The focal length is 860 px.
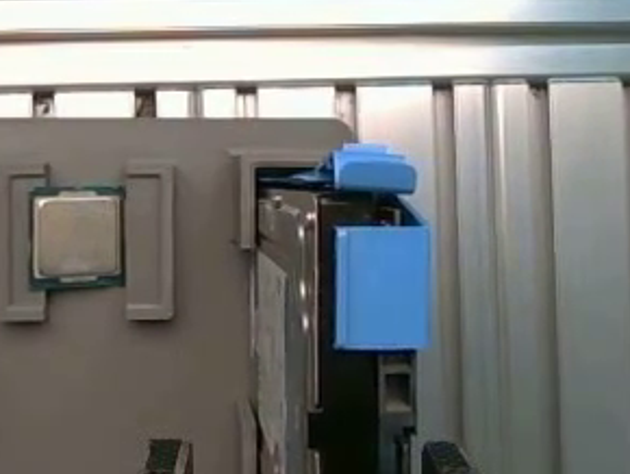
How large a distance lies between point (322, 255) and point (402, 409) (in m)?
0.038

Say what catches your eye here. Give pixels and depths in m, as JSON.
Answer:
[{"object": "processor chip", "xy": [79, 240], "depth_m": 0.316}, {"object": "grey holder tray", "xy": [196, 370], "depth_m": 0.332}, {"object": "disk", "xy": [357, 290], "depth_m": 0.185}]

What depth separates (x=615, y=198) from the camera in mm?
362

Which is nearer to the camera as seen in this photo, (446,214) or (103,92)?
(103,92)

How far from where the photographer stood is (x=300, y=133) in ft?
1.098

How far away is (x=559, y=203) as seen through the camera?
0.358 meters

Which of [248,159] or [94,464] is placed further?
[94,464]

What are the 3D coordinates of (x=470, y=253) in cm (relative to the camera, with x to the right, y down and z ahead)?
(6.2, 0.6, 35.4)

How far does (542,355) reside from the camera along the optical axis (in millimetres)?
361

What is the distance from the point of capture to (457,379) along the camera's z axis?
35.7cm

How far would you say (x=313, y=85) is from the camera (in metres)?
0.342

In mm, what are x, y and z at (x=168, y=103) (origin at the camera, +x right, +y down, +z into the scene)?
(-58, -53, 332)

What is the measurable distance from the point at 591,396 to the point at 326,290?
21.4cm

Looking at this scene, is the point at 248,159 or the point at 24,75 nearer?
the point at 248,159

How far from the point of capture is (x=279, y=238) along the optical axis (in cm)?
24.0

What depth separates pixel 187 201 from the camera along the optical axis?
328mm

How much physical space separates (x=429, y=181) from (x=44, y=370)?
167mm

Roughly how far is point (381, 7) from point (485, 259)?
11.0cm
